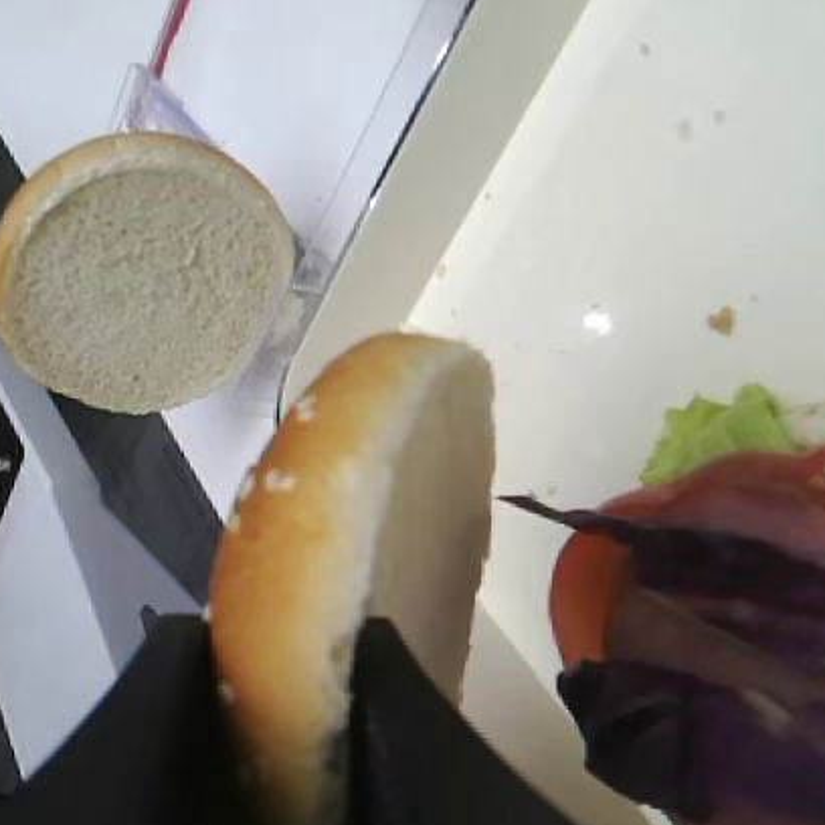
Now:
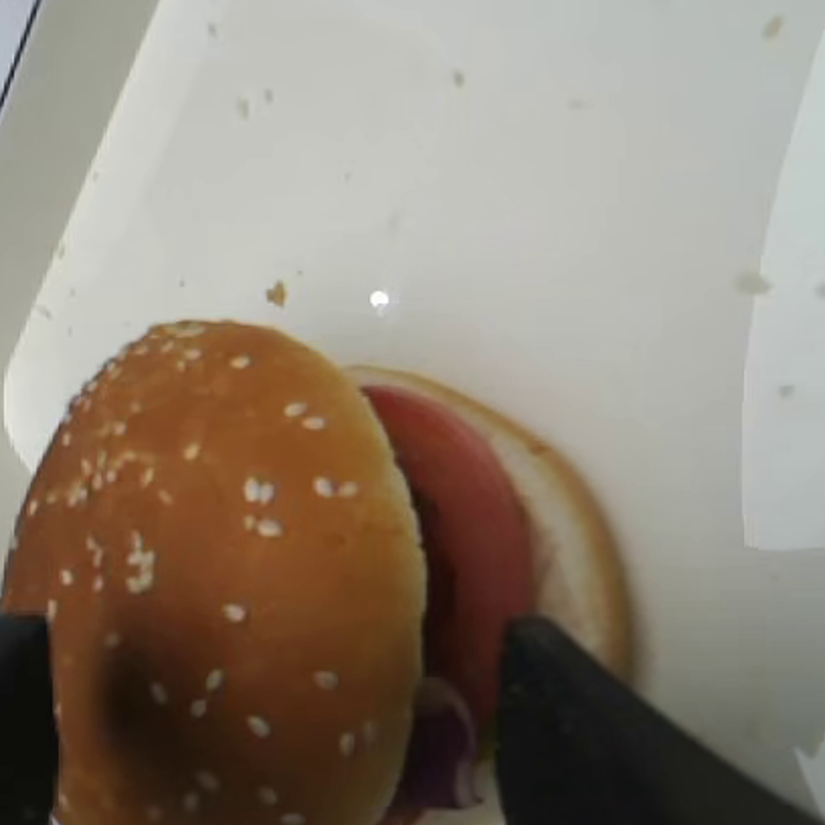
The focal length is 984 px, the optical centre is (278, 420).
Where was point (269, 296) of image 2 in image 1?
[712, 323]
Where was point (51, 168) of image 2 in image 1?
[444, 190]
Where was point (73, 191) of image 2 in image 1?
[461, 212]
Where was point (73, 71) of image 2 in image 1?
[482, 94]
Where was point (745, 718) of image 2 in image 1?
out of view
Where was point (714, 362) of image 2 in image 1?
out of view
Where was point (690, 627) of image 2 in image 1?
out of view
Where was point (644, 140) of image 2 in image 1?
out of view
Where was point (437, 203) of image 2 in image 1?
out of view
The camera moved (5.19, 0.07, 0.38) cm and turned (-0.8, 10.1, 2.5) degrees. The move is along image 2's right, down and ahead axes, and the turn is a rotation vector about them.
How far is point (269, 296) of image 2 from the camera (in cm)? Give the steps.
In image 1: (712, 323)
Lens distortion: small
Corrected for the turn = (712, 323) rotated by (0.8, -10.1, -2.5) degrees = (514, 301)
Shift in x = 514 - 269 = 245 px
Pixels from centre = 514 - 278 = 236 px
Depth = (focal length · move right - pixels from centre · move ahead) / shift = (984 · 5.19 - 236 · 0.38) / 245 = (5106.96 - 89.68) / 245 = 5017.28 / 245 = 20.5 cm
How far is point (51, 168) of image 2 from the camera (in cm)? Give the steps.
In image 1: (444, 190)
Lens distortion: small
Corrected for the turn = (444, 190) rotated by (0.8, -10.1, -2.5) degrees = (259, 175)
Shift in x = 259 - 51 = 208 px
Pixels from centre = 259 - 278 = -19 px
Depth = (focal length · move right - pixels from centre · move ahead) / shift = (984 · 5.19 - (-19) · 0.38) / 208 = (5106.96 - (-7.22)) / 208 = 5114.18 / 208 = 24.6 cm
